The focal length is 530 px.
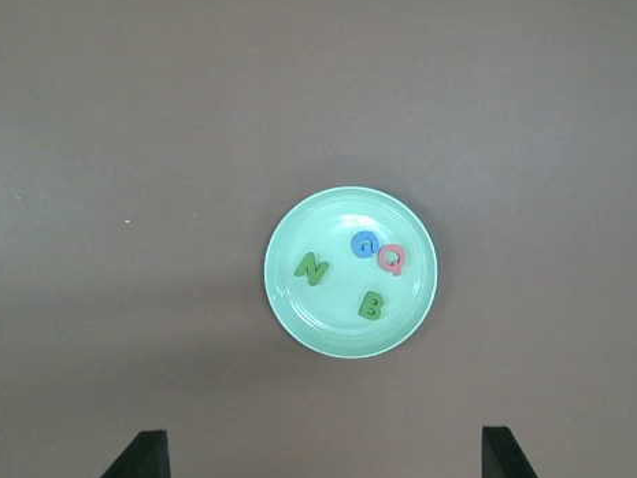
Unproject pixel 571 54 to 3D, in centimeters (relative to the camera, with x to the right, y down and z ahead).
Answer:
(29.4, -21.5, 59.2)

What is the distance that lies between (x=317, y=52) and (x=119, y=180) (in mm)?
277

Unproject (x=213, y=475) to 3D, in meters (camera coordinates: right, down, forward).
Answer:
(-0.128, 0.291, 0.656)

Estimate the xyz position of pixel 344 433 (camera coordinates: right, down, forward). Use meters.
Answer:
(0.032, 0.236, 0.638)

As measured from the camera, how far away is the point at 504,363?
0.62 metres

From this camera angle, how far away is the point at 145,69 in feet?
2.09

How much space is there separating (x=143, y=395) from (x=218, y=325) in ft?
0.42

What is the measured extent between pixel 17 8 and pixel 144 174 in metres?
0.24

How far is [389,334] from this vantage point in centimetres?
61.2

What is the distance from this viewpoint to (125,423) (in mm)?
663

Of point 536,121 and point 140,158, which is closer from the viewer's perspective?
point 536,121

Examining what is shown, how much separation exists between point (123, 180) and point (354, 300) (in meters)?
0.31

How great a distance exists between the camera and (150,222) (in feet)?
2.12

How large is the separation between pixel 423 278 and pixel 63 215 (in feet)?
1.43

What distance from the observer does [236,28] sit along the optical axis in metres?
0.63

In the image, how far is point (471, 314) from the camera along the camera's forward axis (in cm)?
61.7

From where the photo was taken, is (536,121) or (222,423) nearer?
(536,121)

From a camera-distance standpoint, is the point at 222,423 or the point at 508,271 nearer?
the point at 508,271

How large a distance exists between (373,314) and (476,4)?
379 mm

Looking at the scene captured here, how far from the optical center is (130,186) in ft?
2.12

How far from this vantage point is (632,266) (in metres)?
0.60
